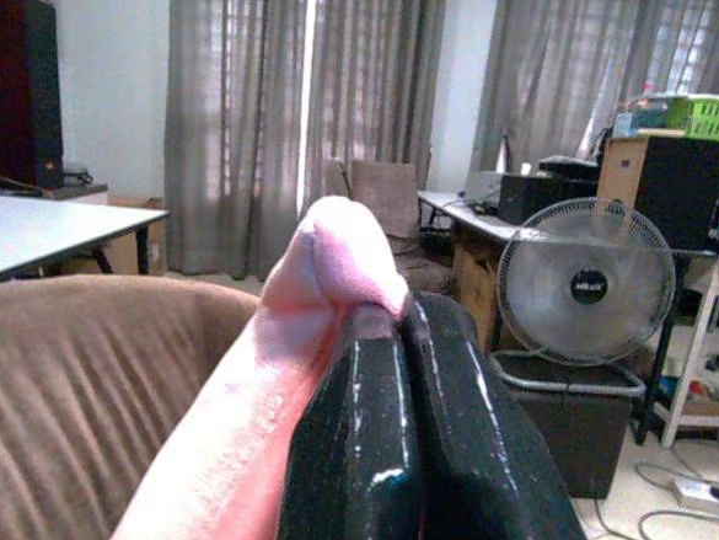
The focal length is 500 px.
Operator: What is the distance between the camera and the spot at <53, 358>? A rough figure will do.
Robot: 64 cm
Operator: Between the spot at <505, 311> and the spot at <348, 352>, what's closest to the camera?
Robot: the spot at <348, 352>
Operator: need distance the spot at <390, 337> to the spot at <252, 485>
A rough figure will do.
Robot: 4 cm
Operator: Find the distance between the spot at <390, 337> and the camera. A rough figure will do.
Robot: 8 cm
